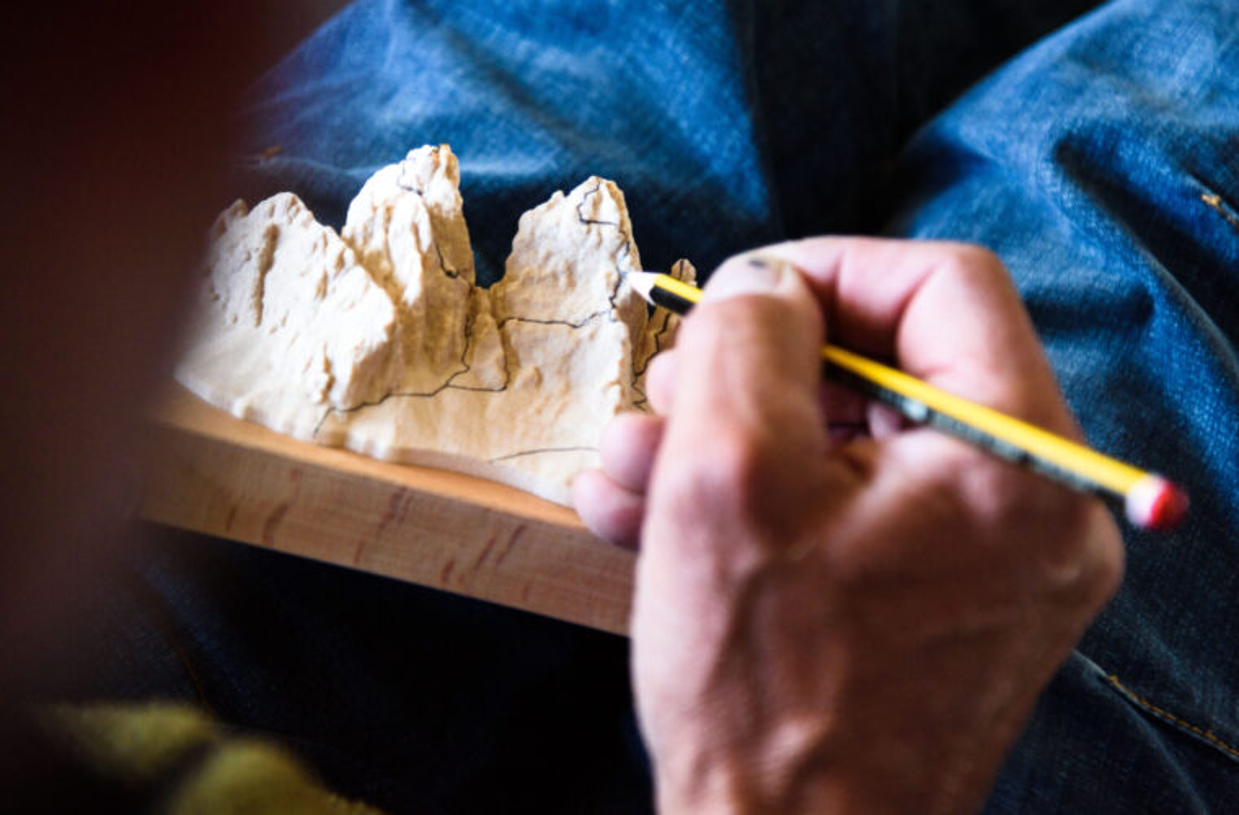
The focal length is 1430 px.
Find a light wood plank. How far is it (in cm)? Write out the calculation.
Position in the image: (377, 515)
Edges: (152, 452), (631, 589)
Apparent span = sqrt((631 - 152)^2 + (589 - 452)^2) = 498 px
Physical span ≈ 15.2 cm
Distance = focal length * physical span / apparent span = 1430 * 15.2 / 498 = 43.6 cm
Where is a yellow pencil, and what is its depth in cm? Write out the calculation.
Position in the image: (975, 424)
Edges: (628, 277), (1186, 512)
Apparent span = sqrt((1186 - 628)^2 + (512 - 277)^2) = 605 px
Physical span ≈ 14.2 cm
Distance = focal length * physical span / apparent span = 1430 * 14.2 / 605 = 33.6 cm
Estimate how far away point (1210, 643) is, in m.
0.546
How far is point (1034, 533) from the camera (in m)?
0.335
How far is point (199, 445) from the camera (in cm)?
42.4
